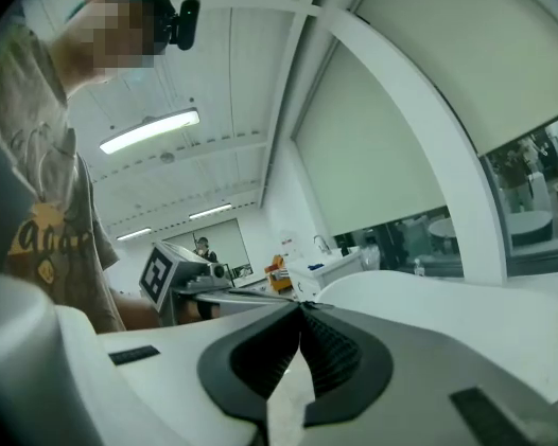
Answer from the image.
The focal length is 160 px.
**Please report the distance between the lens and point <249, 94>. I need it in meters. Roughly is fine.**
1.58

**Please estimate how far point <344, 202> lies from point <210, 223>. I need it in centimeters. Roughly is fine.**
436

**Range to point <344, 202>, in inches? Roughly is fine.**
59

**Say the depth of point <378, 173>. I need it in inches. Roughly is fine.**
39

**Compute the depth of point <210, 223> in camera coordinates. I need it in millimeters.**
4851

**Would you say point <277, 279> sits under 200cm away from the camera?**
No

